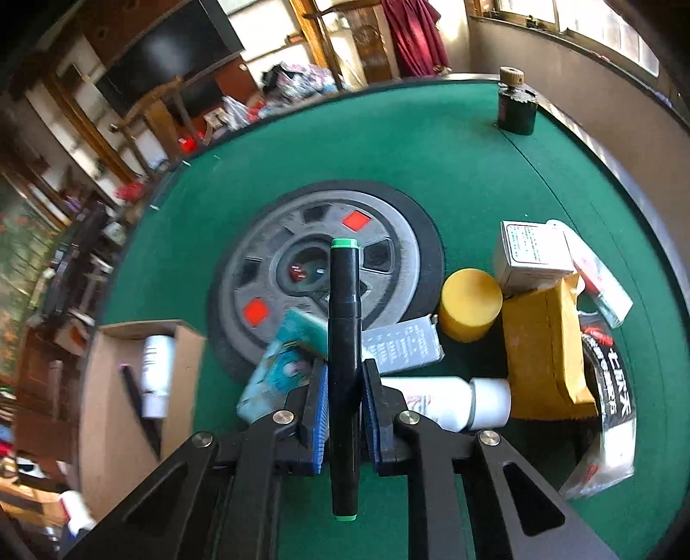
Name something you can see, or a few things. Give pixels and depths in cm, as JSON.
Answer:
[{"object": "green felt table", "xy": [431, 160], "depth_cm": 26.4}, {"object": "green-capped black marker", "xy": [344, 345], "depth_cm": 11.5}]

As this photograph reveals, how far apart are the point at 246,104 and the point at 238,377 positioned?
214.7 centimetres

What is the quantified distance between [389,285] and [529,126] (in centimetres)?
32.1

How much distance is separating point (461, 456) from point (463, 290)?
0.113 metres

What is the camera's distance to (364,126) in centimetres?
33.8

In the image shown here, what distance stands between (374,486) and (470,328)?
4.74 inches

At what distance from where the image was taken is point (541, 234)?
126 mm

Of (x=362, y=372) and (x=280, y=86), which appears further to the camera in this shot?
(x=280, y=86)

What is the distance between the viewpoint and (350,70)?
1.403 m

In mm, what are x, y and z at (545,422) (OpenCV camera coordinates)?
(138, 85, 124)

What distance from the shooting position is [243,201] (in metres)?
0.328

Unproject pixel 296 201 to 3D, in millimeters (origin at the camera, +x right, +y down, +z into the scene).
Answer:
(-52, -110, 289)

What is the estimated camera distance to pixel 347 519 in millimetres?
98

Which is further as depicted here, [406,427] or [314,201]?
[314,201]

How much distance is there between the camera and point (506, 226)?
136 mm

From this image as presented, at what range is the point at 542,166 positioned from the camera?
220 mm

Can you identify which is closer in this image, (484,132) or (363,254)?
(363,254)

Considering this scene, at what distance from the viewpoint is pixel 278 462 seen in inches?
2.48
